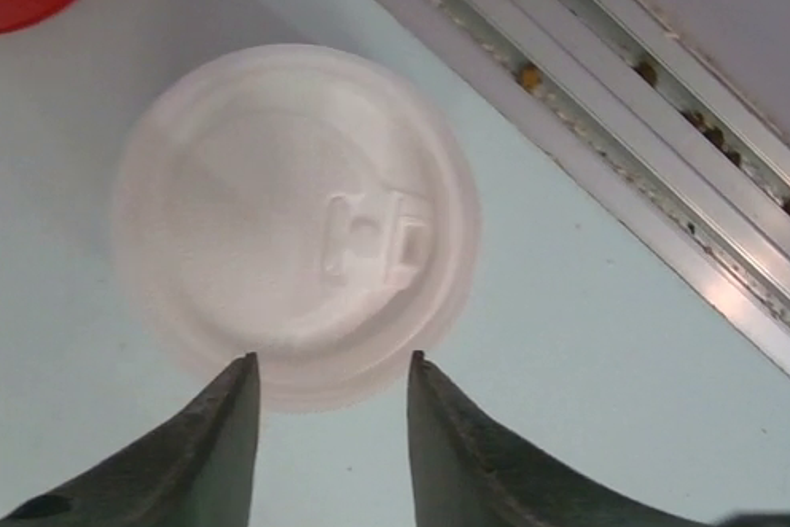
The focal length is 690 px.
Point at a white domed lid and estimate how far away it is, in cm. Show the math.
Location: (295, 218)
Opposite edges: (164, 336), (425, 105)
Size in the image = √((425 - 164)² + (336 - 105)²) = 349 px
Actual size ≈ 9.1 cm
Distance from the camera = focal length · actual size / size in the image = 690 · 9.1 / 349 = 18.0 cm
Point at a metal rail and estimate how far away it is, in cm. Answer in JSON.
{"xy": [741, 137], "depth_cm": 25.8}
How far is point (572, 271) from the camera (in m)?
0.217
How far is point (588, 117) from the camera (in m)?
0.230
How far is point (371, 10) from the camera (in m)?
0.205
